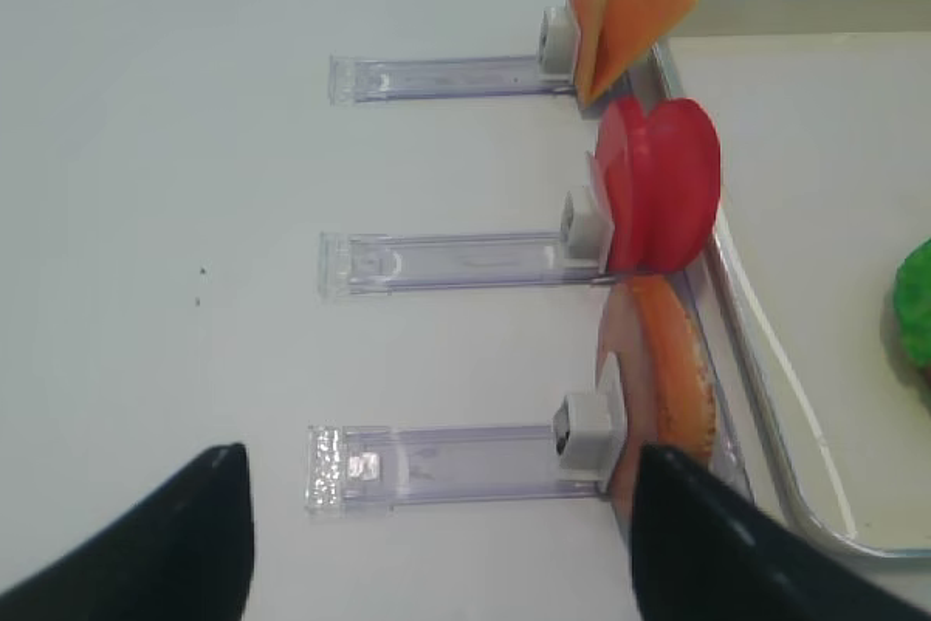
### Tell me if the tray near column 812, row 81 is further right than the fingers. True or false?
True

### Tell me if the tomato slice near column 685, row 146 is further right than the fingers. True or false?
True

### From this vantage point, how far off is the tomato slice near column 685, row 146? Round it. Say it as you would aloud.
Thirty-three centimetres

